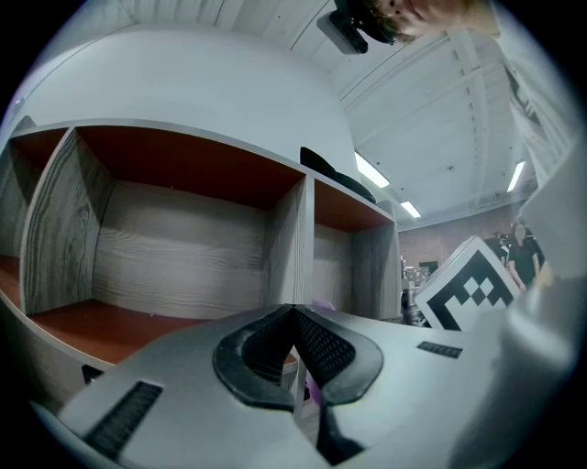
**Question:** I want to know how far point (x=316, y=356) is from the camera. Use cm. No need to be exact. Leave out the unit.
**Answer:** 7

**Question:** How far from the camera would you say point (x=337, y=221) is, in cm? No need to be exact. Leave out the unit.
**Answer:** 31

**Question:** Is point (x=196, y=249) nearer to the point the photo was taken from than point (x=368, y=283)?
**Answer:** Yes

**Question:** Could you check which is nearer to the camera, point (x=223, y=276) or point (x=359, y=327)?
**Answer:** point (x=359, y=327)

**Question:** Point (x=273, y=275) from point (x=337, y=221), distance, in cm? No need to be exact. Leave out the unit.
**Answer:** 19

